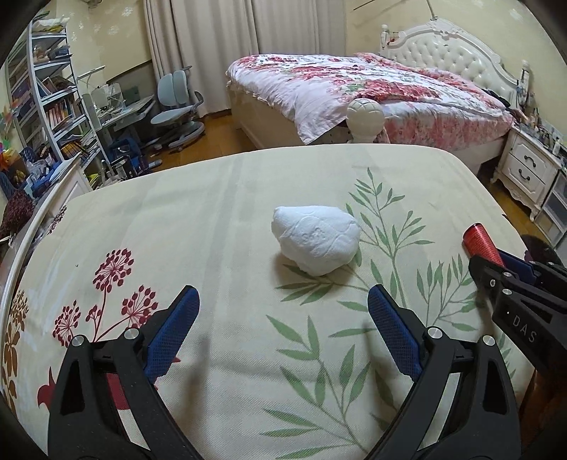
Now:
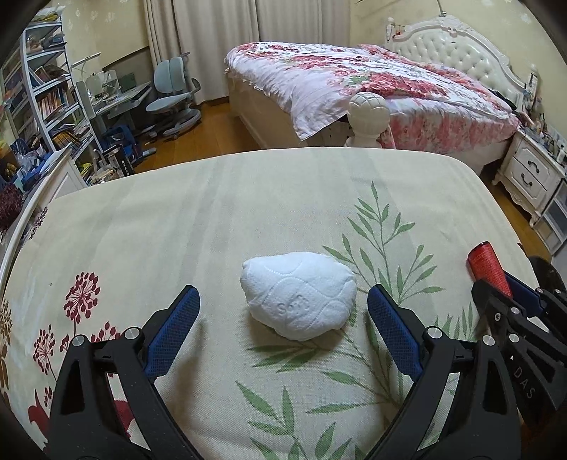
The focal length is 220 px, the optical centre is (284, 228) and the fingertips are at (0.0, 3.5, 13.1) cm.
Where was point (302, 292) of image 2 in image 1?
[319, 226]
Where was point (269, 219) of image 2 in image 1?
[287, 195]
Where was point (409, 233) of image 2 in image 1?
[400, 202]
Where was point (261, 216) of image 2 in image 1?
[280, 193]
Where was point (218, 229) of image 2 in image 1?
[245, 204]
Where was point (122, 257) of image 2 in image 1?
[156, 232]
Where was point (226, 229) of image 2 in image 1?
[251, 204]
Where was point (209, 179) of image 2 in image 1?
[232, 169]
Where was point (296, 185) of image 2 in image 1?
[307, 171]
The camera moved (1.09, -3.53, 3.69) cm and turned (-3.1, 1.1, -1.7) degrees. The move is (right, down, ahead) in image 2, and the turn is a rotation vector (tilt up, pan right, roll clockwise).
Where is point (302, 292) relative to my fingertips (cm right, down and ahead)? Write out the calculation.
Same point in image 1: (319, 226)
Lens distortion: small
With the camera's turn undone = (319, 226) rotated by (3.1, -1.1, 1.7) degrees = (315, 215)
Disparity in y = 215 - 292 = -77 px
Pixels from centre = 215 - 228 = -13 px
Depth = (focal length * move down - pixels from centre * move ahead) / disparity = (220 * (-3.53) - (-13) * 3.69) / (-77) = (-776.6 - (-47.97)) / (-77) = -728.63 / (-77) = 9.5 cm
Right of the camera = (x - centre x) * depth / focal length = (302 - 284) * 9.5 / 220 = 0.8 cm
Down from the camera = (y - centre y) * depth / focal length = (292 - 228) * 9.5 / 220 = 2.8 cm
Offset = (right, down, depth) - fingertips = (0.8, 2.8, 9.5) - (0.0, 3.5, 13.1) = (0.8, -0.7, -3.6) cm
Between the fingers? maybe
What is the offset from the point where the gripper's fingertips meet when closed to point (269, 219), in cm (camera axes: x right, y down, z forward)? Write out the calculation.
Same point in image 1: (287, 195)
Lens distortion: small
With the camera's turn undone = (287, 195) rotated by (3.1, -1.1, 1.7) degrees = (284, 183)
Disparity in y = 183 - 219 = -36 px
Pixels from centre = 183 - 228 = -45 px
Depth = (focal length * move down - pixels from centre * move ahead) / disparity = (220 * (-3.53) - (-45) * 3.69) / (-36) = (-776.6 - (-166.05)) / (-36) = -610.55 / (-36) = 17.0 cm
Right of the camera = (x - centre x) * depth / focal length = (269 - 284) * 17.0 / 220 = -1.2 cm
Down from the camera = (y - centre y) * depth / focal length = (219 - 228) * 17.0 / 220 = -0.7 cm
Offset = (right, down, depth) - fingertips = (-1.2, -0.7, 17.0) - (0.0, 3.5, 13.1) = (-1.2, -4.2, 3.9) cm
Between the fingers? no
